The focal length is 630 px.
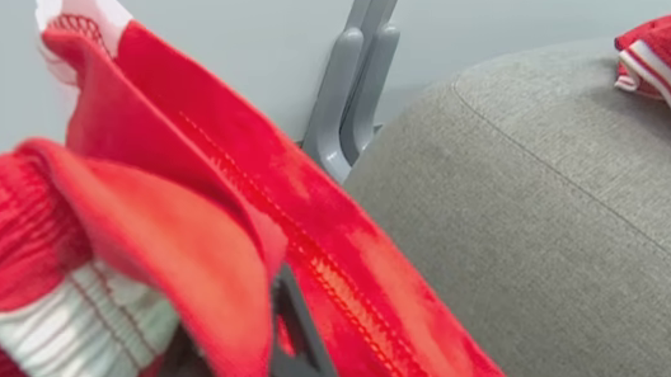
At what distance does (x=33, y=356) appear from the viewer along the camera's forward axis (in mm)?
77

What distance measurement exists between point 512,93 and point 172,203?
417 millimetres

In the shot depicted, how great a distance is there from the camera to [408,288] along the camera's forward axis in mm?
132

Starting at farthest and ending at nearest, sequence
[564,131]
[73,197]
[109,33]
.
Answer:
[564,131], [109,33], [73,197]

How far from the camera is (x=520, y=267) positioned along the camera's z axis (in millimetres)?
416

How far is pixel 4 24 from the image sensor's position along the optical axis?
465mm

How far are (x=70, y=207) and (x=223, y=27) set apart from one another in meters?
0.567

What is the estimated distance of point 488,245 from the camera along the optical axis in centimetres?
43.0

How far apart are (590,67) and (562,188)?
0.141 m

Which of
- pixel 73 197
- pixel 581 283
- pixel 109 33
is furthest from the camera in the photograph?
pixel 581 283

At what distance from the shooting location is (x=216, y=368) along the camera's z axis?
2.86 inches

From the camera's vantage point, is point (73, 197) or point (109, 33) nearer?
point (73, 197)

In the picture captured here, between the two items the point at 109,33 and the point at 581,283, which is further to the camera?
the point at 581,283

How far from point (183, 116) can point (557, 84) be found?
1.330 feet

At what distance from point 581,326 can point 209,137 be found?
1.075 feet

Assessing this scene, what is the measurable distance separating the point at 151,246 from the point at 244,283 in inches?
0.58

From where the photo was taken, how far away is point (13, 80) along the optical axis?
19.55 inches

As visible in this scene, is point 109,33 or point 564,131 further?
point 564,131

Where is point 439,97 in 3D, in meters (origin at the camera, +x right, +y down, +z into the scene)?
(0.076, -0.068, 0.490)

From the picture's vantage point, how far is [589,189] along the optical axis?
1.354 feet

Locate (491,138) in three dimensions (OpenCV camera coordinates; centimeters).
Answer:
(10.4, -3.3, 44.9)

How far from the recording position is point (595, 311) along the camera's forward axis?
0.389 m

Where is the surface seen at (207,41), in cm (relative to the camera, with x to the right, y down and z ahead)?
(-12.6, -14.7, 61.9)
